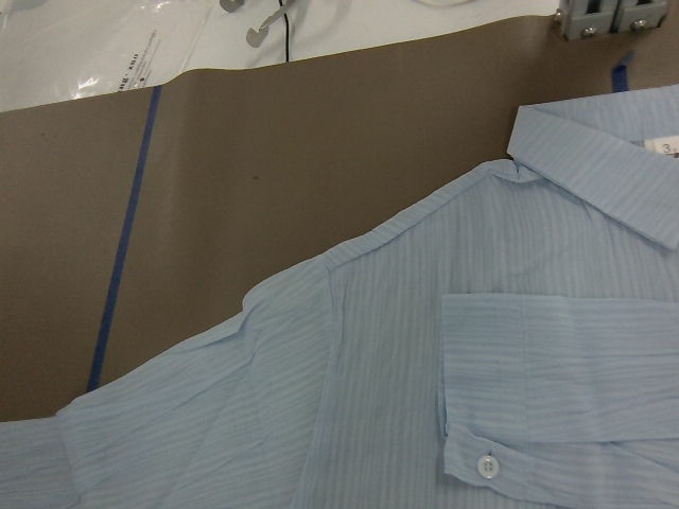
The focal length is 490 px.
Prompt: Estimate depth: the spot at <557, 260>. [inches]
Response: It's roughly 12.4in from the lens.

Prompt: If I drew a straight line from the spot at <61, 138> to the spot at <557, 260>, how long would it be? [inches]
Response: Close to 18.8in.

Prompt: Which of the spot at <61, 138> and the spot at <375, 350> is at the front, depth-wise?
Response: Looks like the spot at <375, 350>.

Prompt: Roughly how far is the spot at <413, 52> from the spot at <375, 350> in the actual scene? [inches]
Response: roughly 9.8in

